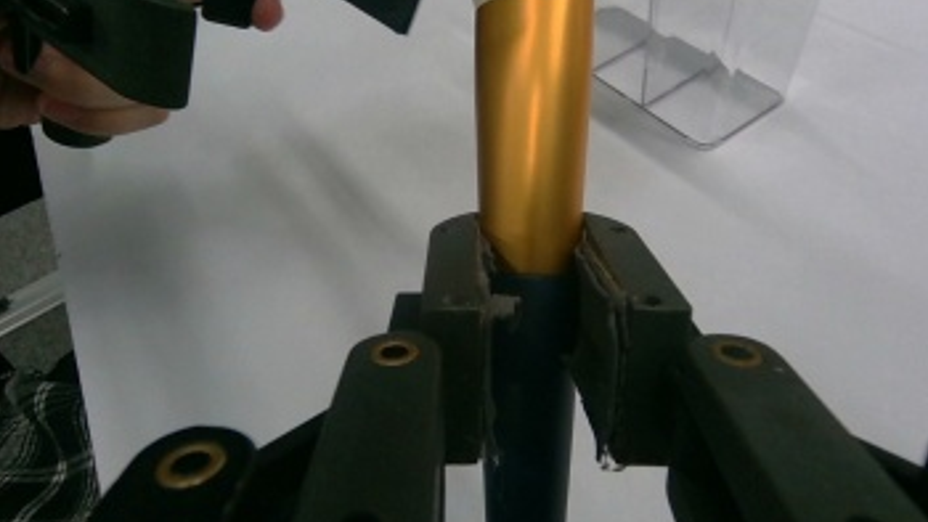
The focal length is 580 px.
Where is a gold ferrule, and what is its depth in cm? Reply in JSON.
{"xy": [534, 19], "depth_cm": 7.9}
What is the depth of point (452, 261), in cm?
7.8
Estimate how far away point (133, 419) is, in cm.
23.2
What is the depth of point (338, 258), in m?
0.27
